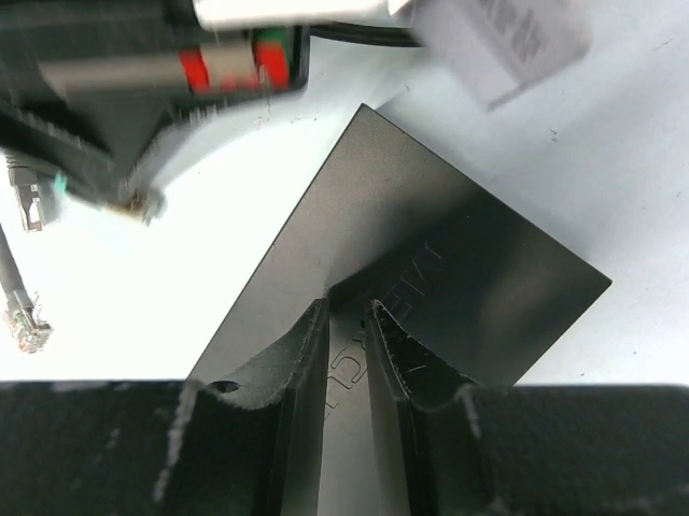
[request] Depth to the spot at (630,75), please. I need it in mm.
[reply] 141 millimeters
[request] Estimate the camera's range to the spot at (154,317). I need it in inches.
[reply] 8.0 inches
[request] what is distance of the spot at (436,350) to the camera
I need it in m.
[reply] 0.149 meters
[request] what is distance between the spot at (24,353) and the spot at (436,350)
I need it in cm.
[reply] 22.0 centimeters
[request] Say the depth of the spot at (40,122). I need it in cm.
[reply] 12.7 centimeters
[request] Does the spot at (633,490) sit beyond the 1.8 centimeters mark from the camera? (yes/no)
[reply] Yes
